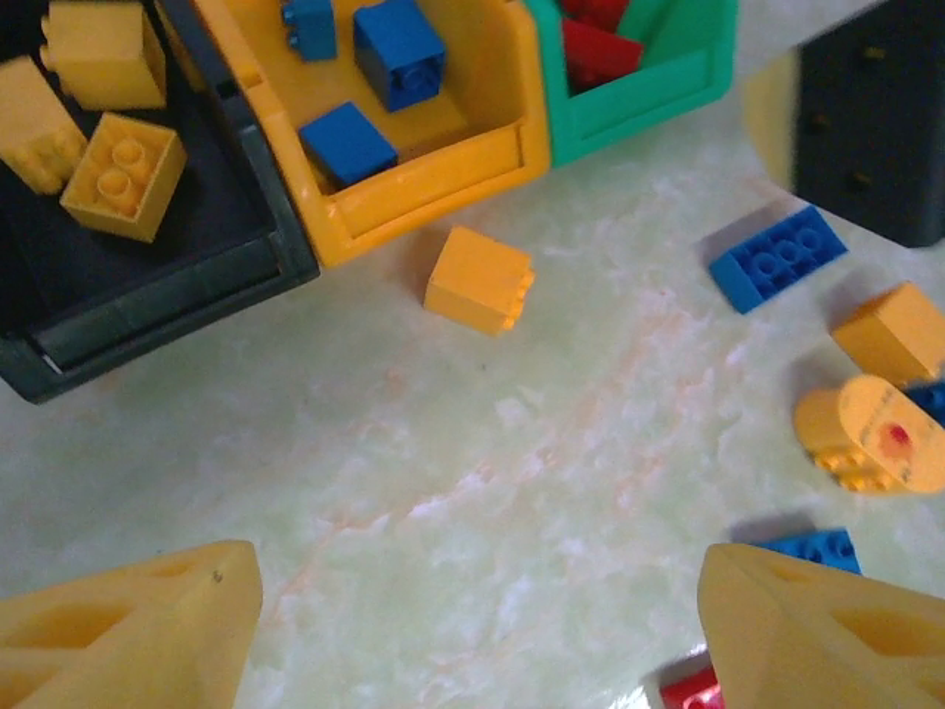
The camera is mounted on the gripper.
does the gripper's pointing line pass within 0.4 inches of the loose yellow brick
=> No
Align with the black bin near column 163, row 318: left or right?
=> left
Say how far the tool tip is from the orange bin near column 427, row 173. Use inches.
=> 7.6
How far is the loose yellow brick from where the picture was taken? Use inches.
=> 10.1
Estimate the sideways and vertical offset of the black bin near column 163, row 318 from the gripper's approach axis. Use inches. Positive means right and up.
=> -4.9, -1.0
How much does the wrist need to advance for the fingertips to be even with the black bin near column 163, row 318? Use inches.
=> 5.3
